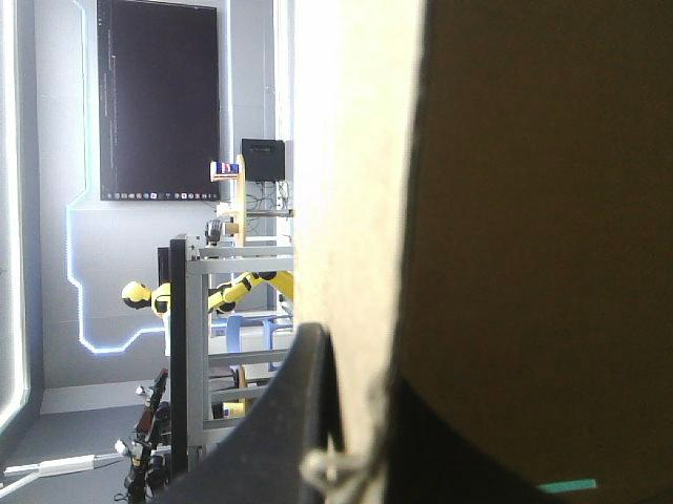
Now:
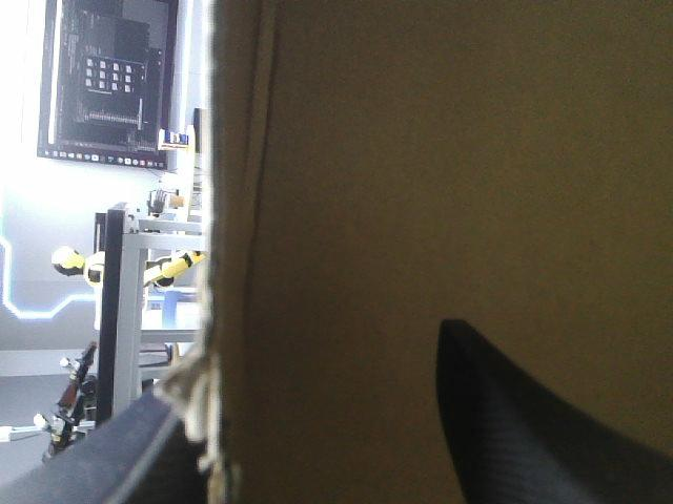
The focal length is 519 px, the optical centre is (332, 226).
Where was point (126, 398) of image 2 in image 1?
[199, 421]
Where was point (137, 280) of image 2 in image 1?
[201, 307]
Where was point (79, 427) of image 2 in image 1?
[156, 452]
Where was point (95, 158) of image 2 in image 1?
[153, 196]
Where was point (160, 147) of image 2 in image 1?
[212, 179]
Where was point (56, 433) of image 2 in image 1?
[136, 457]
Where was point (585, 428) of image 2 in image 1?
on the gripper
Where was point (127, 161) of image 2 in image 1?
[183, 195]
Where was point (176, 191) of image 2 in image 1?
[230, 219]
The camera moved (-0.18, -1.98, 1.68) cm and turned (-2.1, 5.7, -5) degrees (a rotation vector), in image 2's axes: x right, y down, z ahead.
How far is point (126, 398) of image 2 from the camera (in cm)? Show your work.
In image 1: (199, 421)
Lens distortion: small
Corrected for the turn = (199, 421) rotated by (2.1, -5.7, 5) degrees = (128, 391)
Disparity in y = 391 - 398 = -7 px, too small to triangulate
Estimated depth ≈ 197.4 cm
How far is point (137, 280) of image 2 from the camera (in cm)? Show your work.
In image 1: (201, 307)
Lens distortion: small
Corrected for the turn = (201, 307) rotated by (2.1, -5.7, 5) degrees = (139, 276)
Disparity in y = 276 - 280 = -4 px, too small to triangulate
Estimated depth ≈ 201.8 cm
